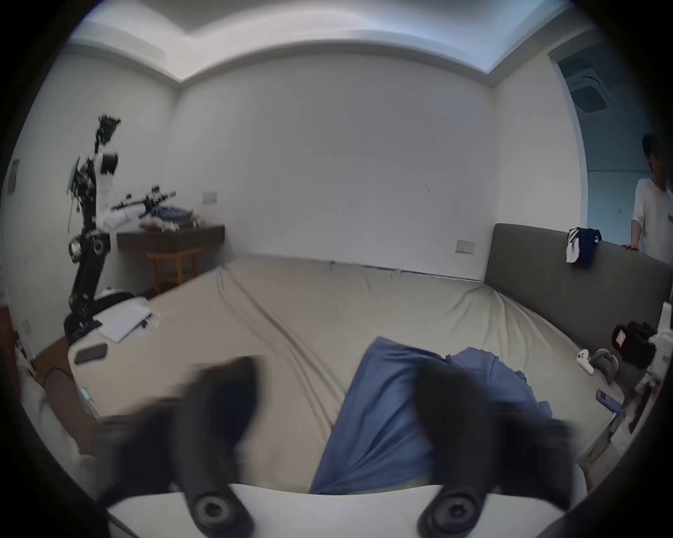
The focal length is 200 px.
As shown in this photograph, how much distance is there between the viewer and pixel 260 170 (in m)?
1.38

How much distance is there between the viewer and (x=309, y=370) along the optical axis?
1.494 ft

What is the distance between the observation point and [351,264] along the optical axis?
1.50 metres

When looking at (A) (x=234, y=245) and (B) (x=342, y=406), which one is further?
(A) (x=234, y=245)

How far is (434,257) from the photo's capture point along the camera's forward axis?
1440mm

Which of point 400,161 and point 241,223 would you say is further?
point 241,223

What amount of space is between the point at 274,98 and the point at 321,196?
980 millimetres

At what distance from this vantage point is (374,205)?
1.39 metres

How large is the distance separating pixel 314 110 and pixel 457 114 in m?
1.17

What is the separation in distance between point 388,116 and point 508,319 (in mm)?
1551

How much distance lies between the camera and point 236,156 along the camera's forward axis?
1.36 m

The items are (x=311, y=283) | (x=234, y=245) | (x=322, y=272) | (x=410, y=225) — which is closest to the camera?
(x=311, y=283)

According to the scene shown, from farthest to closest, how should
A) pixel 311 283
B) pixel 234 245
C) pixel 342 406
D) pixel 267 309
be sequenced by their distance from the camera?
pixel 234 245
pixel 311 283
pixel 267 309
pixel 342 406

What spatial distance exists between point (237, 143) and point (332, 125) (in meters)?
0.81

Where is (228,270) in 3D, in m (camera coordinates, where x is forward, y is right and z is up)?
(1.114, -0.665, -0.001)

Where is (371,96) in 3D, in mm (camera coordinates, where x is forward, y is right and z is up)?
(1145, 266, 1341)

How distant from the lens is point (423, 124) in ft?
3.84

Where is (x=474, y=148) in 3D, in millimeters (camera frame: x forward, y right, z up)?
(1163, 1106, 981)

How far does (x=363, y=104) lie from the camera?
1174 millimetres

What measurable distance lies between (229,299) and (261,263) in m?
0.57

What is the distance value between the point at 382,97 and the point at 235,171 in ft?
4.37

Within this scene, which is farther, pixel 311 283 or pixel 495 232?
pixel 495 232

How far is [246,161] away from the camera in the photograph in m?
1.37
